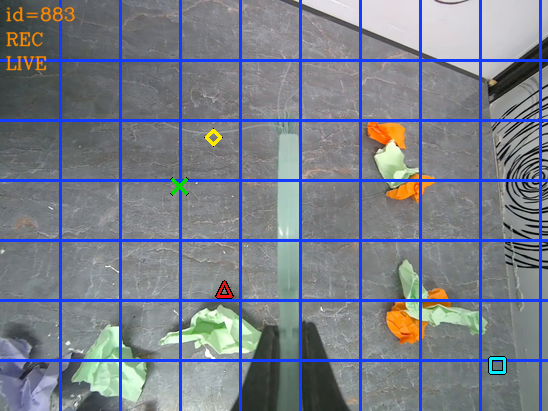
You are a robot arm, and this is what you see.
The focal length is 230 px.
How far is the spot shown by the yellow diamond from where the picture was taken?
About 31.5 cm

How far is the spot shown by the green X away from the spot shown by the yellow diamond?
About 7.6 cm

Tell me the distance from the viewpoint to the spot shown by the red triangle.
About 26.8 cm

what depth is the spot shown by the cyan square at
About 29.3 cm

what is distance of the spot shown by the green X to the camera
About 29.1 cm

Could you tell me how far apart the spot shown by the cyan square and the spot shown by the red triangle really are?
About 37.7 cm

